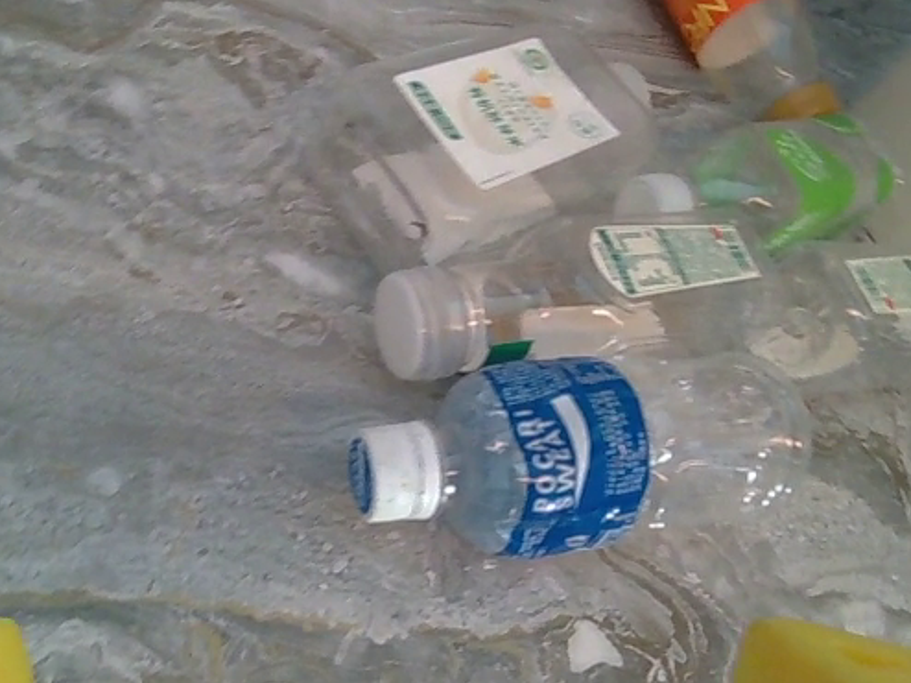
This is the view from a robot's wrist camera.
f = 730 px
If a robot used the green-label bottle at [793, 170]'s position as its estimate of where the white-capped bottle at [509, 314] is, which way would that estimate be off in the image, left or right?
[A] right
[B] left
A
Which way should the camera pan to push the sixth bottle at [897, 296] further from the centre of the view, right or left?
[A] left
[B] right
A
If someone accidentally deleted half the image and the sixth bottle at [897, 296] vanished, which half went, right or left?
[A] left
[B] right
B
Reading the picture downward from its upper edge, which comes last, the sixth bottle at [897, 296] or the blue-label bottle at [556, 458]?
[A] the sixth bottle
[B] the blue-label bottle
B
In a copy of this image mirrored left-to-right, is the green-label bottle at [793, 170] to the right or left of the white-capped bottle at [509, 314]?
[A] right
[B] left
B
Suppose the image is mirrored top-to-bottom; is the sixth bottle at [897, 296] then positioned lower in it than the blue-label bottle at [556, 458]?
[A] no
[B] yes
B
